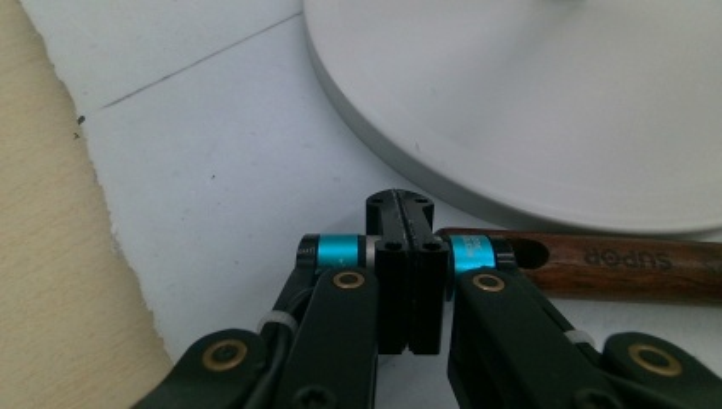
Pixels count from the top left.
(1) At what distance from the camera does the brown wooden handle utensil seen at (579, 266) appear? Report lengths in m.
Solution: roughly 0.096 m
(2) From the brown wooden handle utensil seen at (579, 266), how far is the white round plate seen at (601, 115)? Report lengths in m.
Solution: roughly 0.055 m
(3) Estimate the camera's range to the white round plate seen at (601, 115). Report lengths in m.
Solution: roughly 0.119 m
